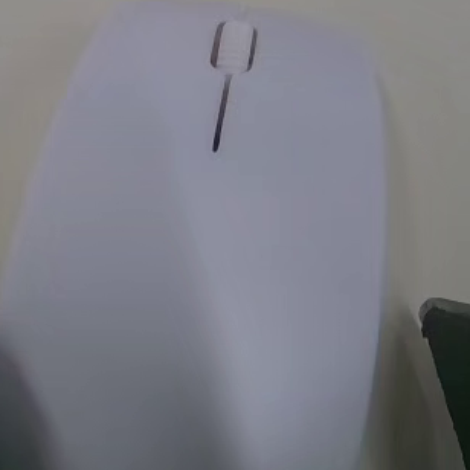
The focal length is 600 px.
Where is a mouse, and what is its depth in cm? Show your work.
Pixel: (183, 342)
Opposite edges: (10, 245), (380, 307)
Size in the image = √((380 − 10)² + (307 − 245)²) = 375 px
True size ≈ 5.5 cm
Distance = focal length × true size ÷ size in the image = 600 × 5.5 ÷ 375 = 8.8 cm
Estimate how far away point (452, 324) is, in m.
0.097
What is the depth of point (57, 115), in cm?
10.3
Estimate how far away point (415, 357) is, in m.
0.099
